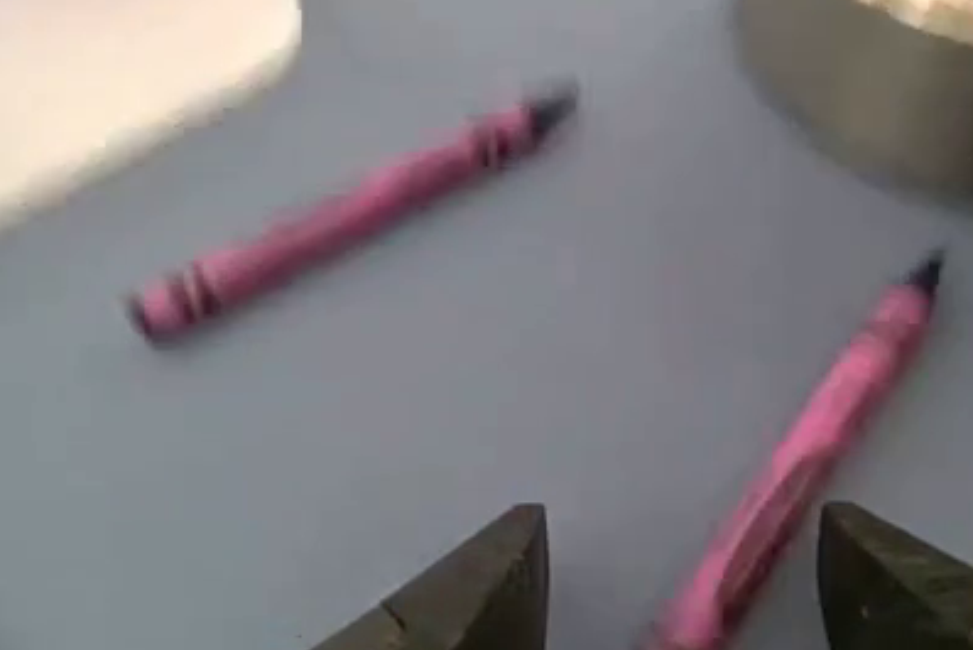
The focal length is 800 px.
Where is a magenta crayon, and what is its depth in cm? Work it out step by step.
Position in the image: (236, 273)
Opposite edges: (136, 322), (575, 104)
Size in the image = sqrt((575 - 136)**2 + (322 - 104)**2) = 490 px
Physical size ~ 9.2 cm
Depth = focal length * physical size / size in the image = 800 * 9.2 / 490 = 15.0 cm
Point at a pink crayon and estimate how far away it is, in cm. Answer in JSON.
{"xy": [682, 648], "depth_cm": 10.6}
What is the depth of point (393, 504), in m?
0.123
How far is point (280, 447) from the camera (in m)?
0.129
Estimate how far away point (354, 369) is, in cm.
13.5
